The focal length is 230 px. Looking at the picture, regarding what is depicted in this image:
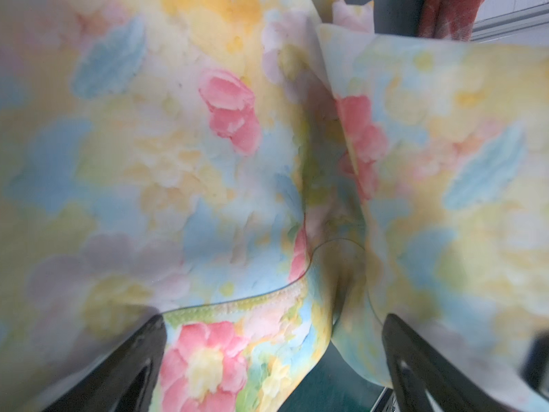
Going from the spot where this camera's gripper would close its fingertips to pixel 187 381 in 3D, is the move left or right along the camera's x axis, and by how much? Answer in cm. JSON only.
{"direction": "left", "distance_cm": 3.5}

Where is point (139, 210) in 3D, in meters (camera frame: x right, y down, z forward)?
(-0.047, 0.001, 0.079)

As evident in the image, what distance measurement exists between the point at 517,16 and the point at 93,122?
760 millimetres

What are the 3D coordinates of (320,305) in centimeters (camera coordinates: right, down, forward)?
(2.9, 5.8, 14.7)

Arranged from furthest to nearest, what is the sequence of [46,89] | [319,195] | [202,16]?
1. [319,195]
2. [202,16]
3. [46,89]

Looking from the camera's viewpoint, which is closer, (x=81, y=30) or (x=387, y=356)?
(x=81, y=30)

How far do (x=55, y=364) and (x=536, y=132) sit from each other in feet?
0.55

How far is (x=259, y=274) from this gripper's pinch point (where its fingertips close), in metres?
0.03

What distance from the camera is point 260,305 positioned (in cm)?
11.5

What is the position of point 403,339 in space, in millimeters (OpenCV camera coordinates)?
(45, 44, 82)

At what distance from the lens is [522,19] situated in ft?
1.51

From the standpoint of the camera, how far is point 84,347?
75 mm

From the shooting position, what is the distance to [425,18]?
27.8 cm

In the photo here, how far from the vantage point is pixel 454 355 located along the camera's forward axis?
0.09 m

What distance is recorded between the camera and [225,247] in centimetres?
10.0

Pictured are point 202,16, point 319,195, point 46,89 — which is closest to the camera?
point 46,89

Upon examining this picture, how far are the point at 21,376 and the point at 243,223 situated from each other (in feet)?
0.26

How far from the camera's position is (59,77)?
0.07 m

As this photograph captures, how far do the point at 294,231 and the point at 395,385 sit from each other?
0.07 metres

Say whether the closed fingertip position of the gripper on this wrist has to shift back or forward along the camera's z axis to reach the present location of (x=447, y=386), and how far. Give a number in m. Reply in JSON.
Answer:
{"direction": "back", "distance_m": 0.032}

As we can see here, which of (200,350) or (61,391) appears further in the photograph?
(200,350)

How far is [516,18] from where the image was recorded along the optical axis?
0.47m

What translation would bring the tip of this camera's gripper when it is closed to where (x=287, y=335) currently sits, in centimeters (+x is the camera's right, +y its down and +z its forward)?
(0.8, 1.8, 3.3)

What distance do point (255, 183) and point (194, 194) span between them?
1.15 inches

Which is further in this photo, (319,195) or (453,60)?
(319,195)

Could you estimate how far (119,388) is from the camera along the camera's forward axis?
0.227ft

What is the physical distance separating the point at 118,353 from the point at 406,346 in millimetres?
94
